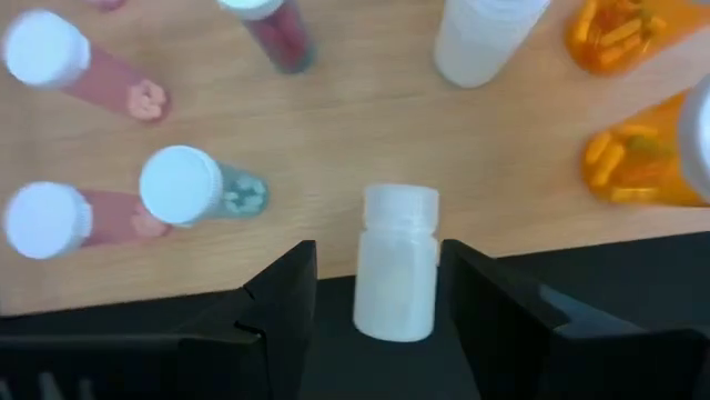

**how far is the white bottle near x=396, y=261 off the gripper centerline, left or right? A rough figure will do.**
7 millimetres to the right

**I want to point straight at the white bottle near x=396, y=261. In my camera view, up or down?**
Down

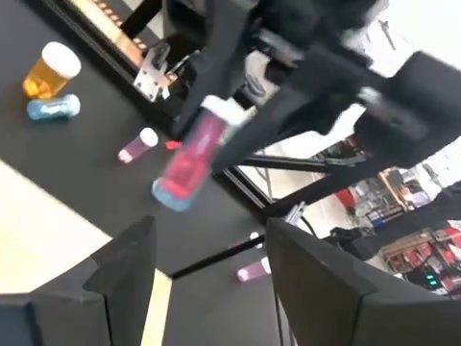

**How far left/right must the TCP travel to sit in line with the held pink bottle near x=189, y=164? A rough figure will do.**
8 millimetres to the left

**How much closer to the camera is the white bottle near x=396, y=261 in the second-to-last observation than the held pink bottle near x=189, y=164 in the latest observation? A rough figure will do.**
28 millimetres

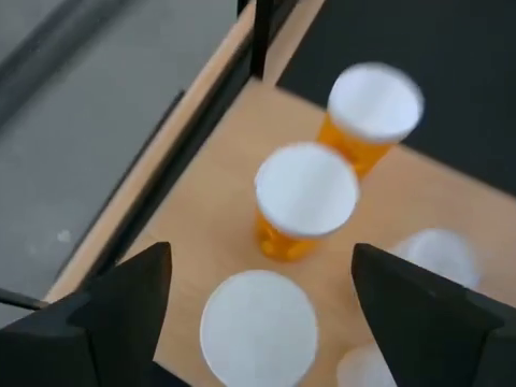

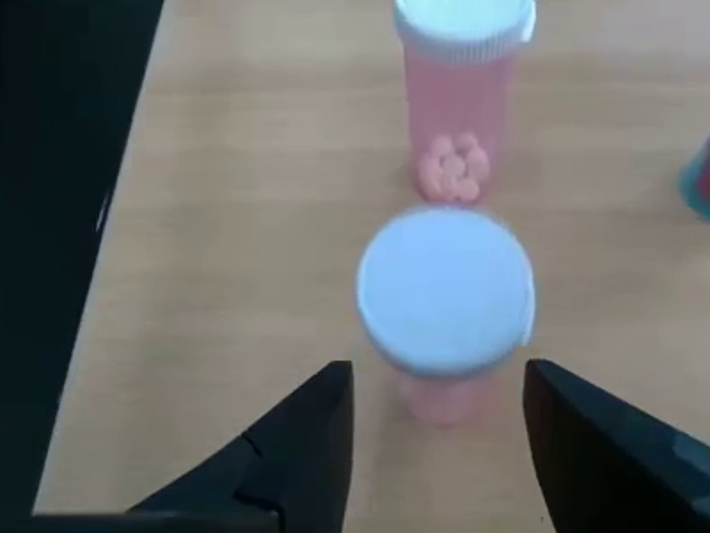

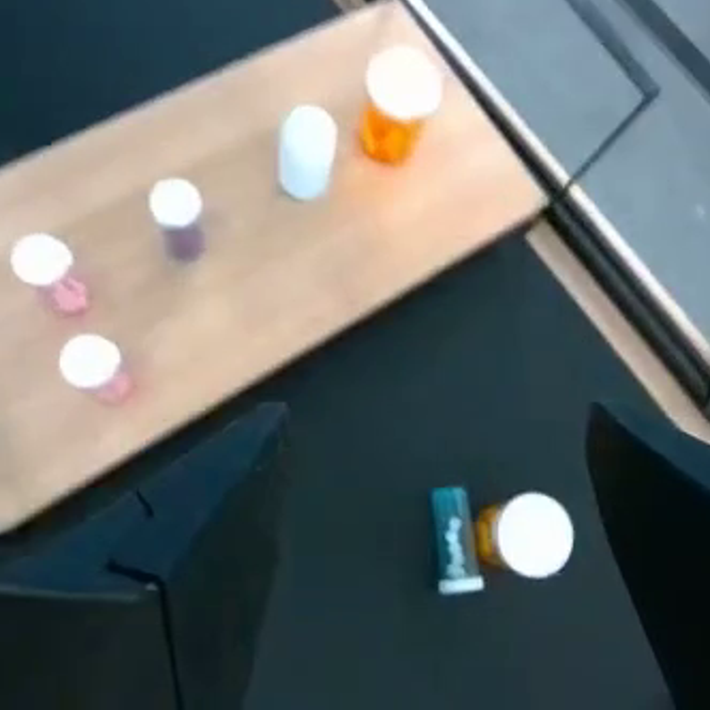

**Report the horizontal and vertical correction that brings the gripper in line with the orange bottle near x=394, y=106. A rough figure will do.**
8 millimetres to the left, 31 millimetres up

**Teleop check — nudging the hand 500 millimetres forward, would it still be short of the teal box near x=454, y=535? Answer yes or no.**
No

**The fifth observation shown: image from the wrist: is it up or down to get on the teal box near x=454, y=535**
Down

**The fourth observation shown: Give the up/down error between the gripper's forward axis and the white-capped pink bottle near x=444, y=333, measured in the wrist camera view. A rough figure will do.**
22 millimetres up

